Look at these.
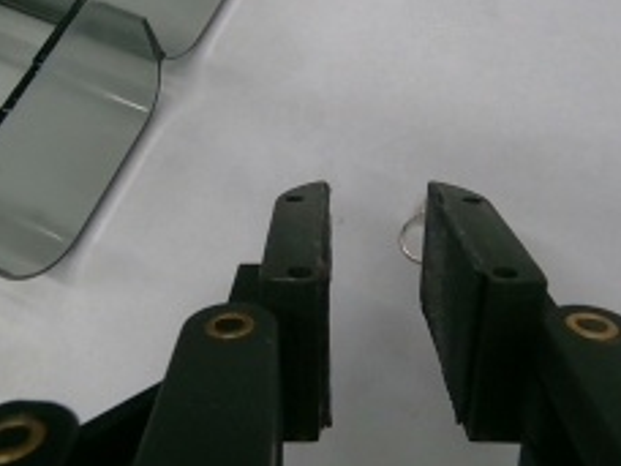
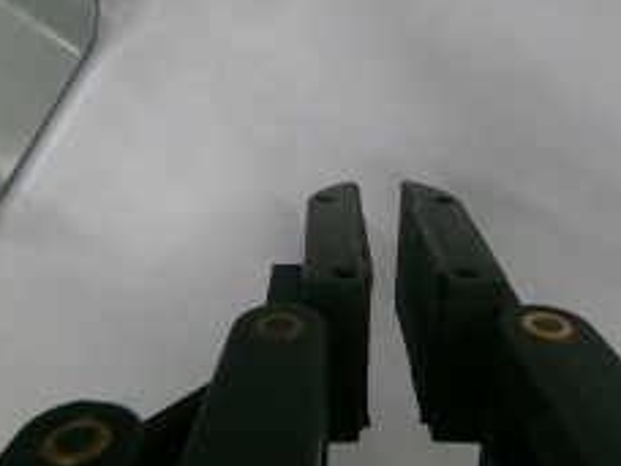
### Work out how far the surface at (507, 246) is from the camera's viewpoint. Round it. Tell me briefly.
0.13 m.

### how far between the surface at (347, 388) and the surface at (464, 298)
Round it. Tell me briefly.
Around 0.02 m.

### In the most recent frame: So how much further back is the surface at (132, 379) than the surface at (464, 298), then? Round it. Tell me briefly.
The surface at (132, 379) sits 0.06 m further back.

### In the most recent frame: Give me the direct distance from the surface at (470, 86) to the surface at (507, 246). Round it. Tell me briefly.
Approximately 0.04 m.

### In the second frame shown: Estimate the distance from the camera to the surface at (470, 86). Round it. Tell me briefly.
The depth is 0.12 m.

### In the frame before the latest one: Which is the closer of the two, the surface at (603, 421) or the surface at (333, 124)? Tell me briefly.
The closer one is the surface at (603, 421).

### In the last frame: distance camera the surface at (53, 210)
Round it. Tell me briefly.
Close to 0.13 m.

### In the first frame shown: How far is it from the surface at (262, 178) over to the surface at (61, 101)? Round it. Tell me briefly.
About 0.06 m, straight-line.

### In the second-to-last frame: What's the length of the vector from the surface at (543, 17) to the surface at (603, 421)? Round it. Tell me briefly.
About 0.13 m.

